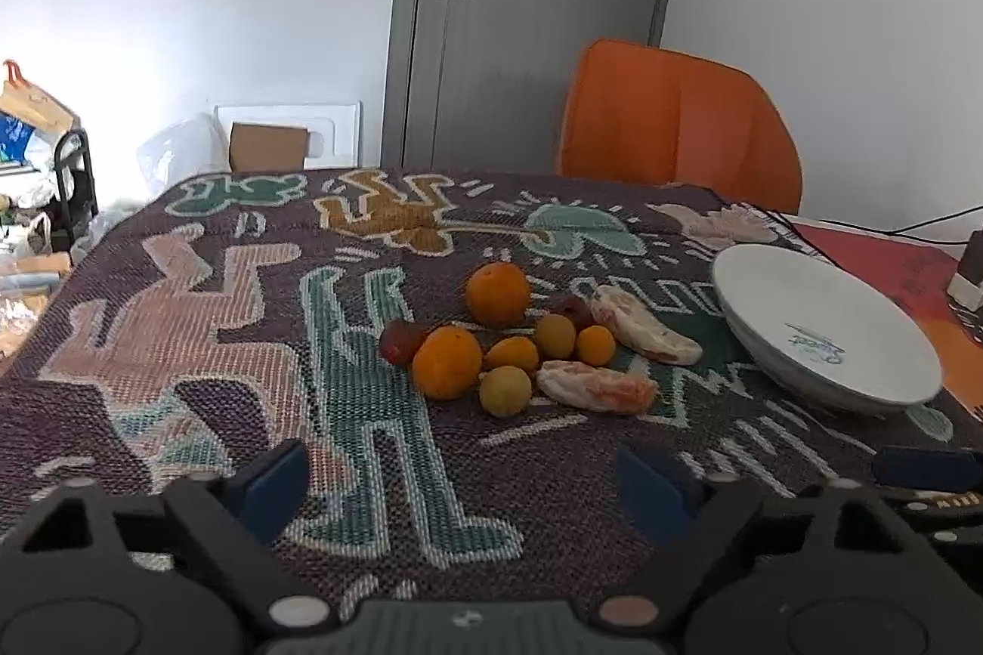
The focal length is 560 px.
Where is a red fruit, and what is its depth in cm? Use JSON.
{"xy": [400, 340], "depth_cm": 29.9}
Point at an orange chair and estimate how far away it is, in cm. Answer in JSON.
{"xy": [680, 127], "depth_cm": 87.7}
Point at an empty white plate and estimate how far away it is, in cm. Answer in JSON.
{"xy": [827, 338], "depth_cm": 38.6}
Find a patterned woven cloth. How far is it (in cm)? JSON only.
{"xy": [230, 338], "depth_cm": 30.4}
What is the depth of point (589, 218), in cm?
50.2
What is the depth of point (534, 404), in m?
0.30
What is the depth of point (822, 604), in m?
0.05
